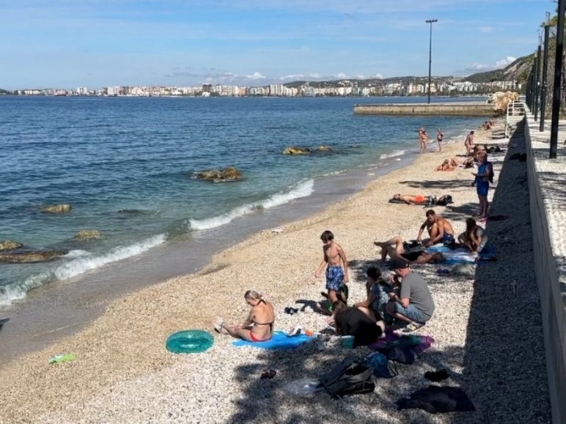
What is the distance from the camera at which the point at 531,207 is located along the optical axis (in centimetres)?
1404

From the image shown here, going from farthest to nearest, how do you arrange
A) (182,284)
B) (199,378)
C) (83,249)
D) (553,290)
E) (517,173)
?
(517,173) > (83,249) > (182,284) > (199,378) > (553,290)

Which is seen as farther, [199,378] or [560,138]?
[560,138]

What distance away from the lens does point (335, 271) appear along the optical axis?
10046 mm

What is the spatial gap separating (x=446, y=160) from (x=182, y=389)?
25.0m

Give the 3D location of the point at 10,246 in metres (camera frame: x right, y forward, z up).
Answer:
(-7.52, 17.18, -0.95)

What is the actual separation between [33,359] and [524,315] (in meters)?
7.15

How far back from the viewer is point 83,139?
56.7m

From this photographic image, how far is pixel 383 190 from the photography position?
78.0 feet

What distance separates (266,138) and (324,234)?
162 ft

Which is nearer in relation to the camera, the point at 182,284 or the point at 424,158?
the point at 182,284

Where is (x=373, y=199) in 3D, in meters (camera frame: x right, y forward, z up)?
(3.12, 21.58, 0.43)

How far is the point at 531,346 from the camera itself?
24.8 ft

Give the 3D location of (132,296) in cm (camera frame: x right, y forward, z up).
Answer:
(-298, 1231, -168)

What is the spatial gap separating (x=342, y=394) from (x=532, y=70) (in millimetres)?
55509

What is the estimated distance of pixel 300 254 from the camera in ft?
47.6

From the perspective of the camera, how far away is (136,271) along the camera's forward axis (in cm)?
1464

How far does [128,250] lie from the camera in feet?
54.4

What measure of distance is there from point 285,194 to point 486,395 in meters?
19.3

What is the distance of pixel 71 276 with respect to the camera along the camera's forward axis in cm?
1442

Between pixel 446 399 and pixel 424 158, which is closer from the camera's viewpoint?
pixel 446 399

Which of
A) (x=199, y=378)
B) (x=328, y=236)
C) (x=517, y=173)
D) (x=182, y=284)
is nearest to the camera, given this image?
(x=199, y=378)

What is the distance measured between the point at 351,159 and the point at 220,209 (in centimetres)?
1876
